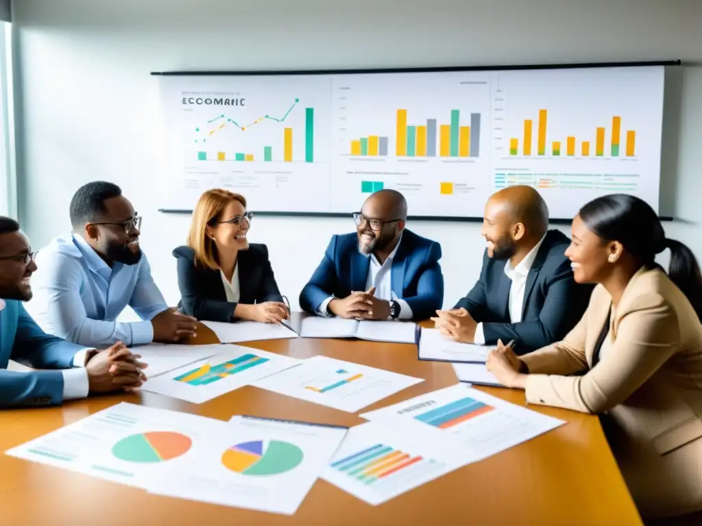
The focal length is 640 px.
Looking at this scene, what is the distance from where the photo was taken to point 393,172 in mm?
4125

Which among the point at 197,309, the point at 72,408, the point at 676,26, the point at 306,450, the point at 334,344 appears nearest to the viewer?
the point at 306,450

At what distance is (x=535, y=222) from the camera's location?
8.25 ft

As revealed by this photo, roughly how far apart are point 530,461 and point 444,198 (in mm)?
2859

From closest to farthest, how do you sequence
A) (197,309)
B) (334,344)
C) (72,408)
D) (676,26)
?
(72,408) < (334,344) < (197,309) < (676,26)

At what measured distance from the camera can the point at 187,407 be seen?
5.34 feet

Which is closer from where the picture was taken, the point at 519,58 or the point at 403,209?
the point at 403,209

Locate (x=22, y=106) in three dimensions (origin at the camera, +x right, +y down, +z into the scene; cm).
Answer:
(-230, -110, 451)

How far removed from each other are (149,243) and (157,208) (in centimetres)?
25

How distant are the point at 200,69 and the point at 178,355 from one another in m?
2.72

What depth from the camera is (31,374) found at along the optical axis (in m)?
1.63

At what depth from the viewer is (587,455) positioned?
139cm

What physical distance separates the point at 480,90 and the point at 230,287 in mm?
2038

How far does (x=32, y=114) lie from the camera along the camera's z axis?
4.52m

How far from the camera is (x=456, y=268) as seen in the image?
4.12 metres

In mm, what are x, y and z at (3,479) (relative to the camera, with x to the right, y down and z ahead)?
(-673, 420, 1248)

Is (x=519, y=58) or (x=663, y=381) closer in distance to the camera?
(x=663, y=381)

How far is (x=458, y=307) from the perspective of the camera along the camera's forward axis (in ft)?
8.87

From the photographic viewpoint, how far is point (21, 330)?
6.72 feet

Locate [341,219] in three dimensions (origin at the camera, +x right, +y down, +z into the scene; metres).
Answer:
(-0.06, -0.29, 4.24)

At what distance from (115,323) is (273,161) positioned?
2212mm

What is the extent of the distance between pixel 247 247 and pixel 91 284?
28.9 inches

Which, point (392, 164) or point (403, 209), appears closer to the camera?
point (403, 209)
